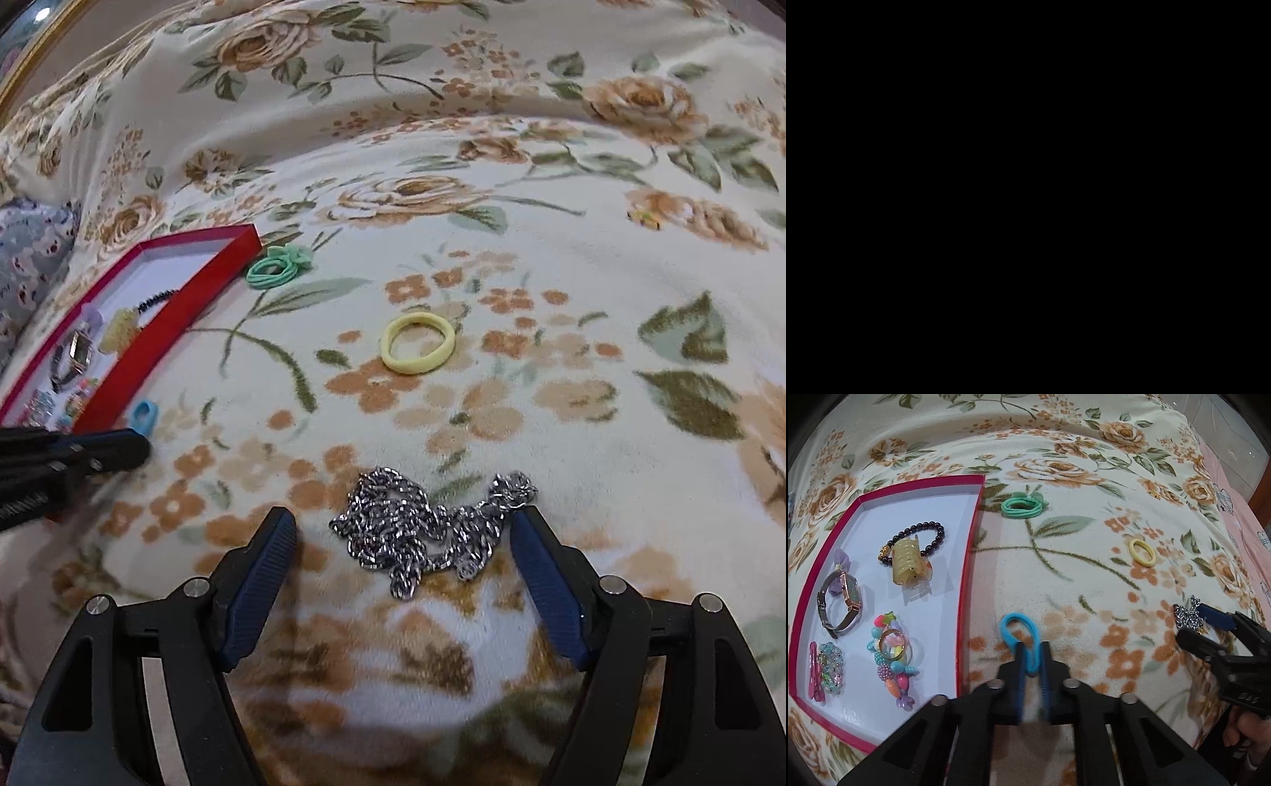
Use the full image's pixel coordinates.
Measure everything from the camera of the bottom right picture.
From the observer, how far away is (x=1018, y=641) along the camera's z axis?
119 mm

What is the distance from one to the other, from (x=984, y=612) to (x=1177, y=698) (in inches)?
6.63

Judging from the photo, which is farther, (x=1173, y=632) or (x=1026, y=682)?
(x=1173, y=632)

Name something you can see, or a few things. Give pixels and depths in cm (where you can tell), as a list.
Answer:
- red-rimmed tray (969, 575)
- floral blanket (1090, 581): 15.4 cm

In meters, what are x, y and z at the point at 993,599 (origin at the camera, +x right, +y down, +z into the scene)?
(-0.029, 0.000, 0.138)

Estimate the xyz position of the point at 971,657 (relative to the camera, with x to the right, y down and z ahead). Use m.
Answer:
(-0.041, 0.038, 0.115)

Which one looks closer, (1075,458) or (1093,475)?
(1093,475)

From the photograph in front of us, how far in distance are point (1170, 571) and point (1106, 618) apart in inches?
4.82

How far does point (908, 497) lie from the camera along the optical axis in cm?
18.7

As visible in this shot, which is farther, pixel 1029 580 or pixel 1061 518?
pixel 1061 518

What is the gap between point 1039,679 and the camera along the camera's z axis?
0.364ft

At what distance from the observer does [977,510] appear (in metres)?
0.155

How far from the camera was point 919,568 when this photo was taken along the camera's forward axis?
11.9 cm

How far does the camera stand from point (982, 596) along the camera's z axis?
0.455 feet

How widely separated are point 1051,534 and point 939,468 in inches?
10.44

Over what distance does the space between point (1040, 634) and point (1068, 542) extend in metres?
0.102

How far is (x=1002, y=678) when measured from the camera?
8.6 centimetres

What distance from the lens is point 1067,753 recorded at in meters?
0.084
